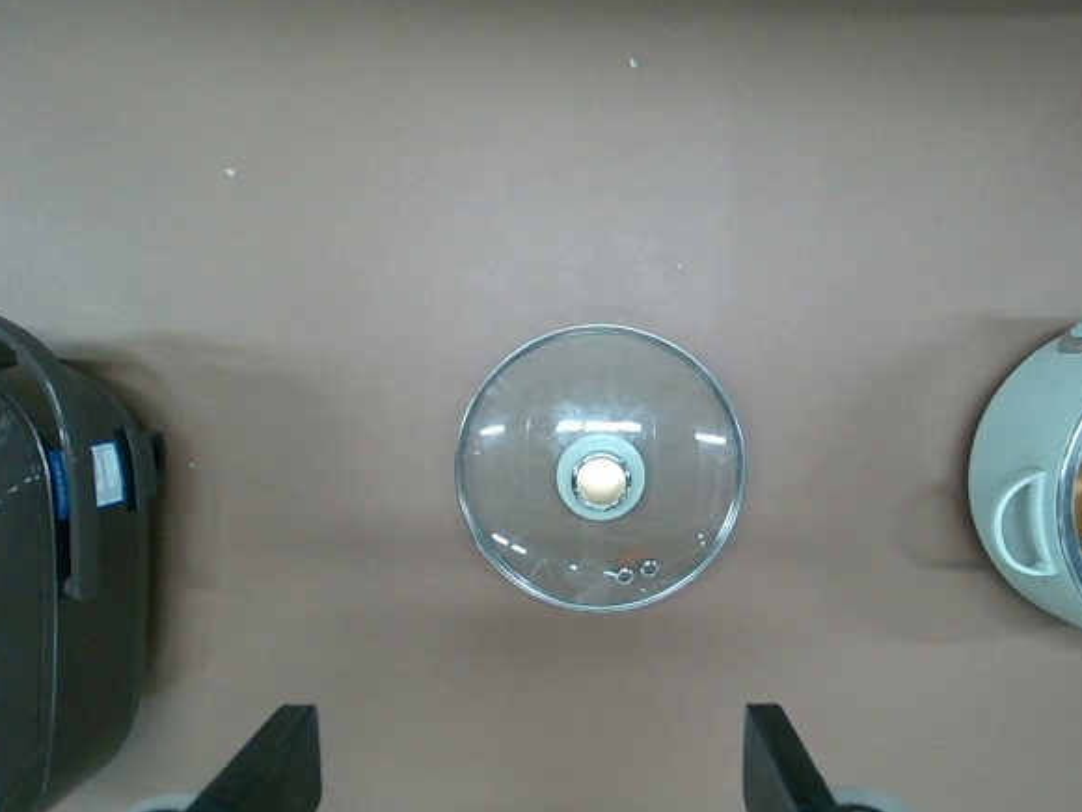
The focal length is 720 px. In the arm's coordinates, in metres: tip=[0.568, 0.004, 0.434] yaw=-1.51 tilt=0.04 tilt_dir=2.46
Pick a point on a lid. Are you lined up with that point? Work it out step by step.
Lid: at (600, 444)
Where the gripper would land: (582, 466)
Error right in the picture ≈ 0.015 m
Error up in the picture ≈ 0.015 m
Picture right, in the arm's axes = (cos(yaw), sin(yaw)) = (cos(-1.51), sin(-1.51)) = (0.061, -0.998)
Picture up, in the arm's axes = (-sin(yaw), cos(yaw)) = (0.998, 0.061)
Move = error right × picture right + error up × picture up = 0.015 × (0.061, -0.998) + 0.015 × (0.998, 0.061) = (0.016, -0.014) m
New position = tip + move = (0.568, 0.004) + (0.016, -0.014) = (0.584, -0.010) m
Distance to move = √(0.016² + (-0.014)²) = 0.021 m
Lined up (within 0.02 m)? 0.021 ≥ 0.02, so no
